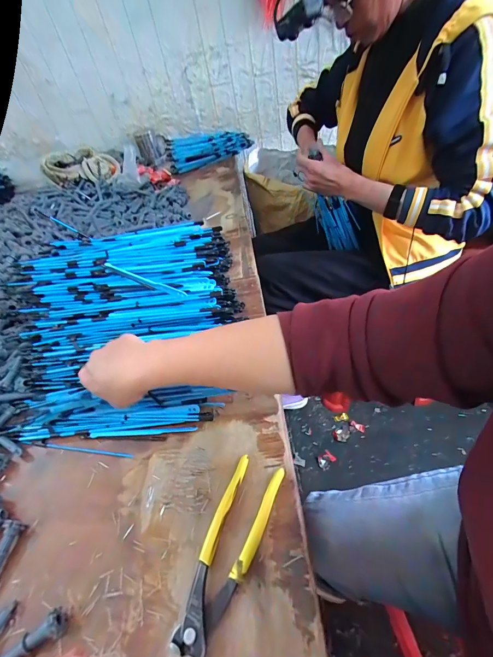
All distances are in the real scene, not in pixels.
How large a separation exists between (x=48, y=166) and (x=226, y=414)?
110.0 cm

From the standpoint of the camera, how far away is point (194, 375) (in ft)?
1.036

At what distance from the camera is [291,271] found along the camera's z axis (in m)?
0.791

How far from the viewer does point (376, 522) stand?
407mm

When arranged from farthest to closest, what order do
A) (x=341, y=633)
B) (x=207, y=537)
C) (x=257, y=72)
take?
(x=257, y=72), (x=341, y=633), (x=207, y=537)

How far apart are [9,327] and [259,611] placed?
57.4 cm

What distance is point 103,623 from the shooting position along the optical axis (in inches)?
10.95

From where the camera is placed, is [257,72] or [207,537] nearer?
[207,537]

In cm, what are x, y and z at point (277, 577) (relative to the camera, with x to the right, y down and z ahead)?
(2.8, 22.3, 27.9)

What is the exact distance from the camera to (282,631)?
0.254 m

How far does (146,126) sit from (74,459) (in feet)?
4.691

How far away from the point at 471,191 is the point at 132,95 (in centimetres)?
135.7

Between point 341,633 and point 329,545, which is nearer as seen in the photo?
point 329,545

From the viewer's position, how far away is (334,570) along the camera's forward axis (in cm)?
40.8

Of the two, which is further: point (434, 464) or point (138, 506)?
point (434, 464)

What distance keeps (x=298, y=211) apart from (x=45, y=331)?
3.020ft

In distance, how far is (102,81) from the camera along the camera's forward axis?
49.19 inches

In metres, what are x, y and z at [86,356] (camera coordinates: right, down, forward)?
(-0.224, 0.039, 0.436)

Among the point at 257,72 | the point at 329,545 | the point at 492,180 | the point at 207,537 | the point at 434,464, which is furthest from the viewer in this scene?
the point at 257,72

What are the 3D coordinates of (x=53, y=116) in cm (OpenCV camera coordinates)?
(-79.7, -87.6, 129.0)

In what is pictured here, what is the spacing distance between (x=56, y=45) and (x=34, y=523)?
5.227ft

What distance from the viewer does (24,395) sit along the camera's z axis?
466mm

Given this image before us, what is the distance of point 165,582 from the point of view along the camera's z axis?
0.953 ft
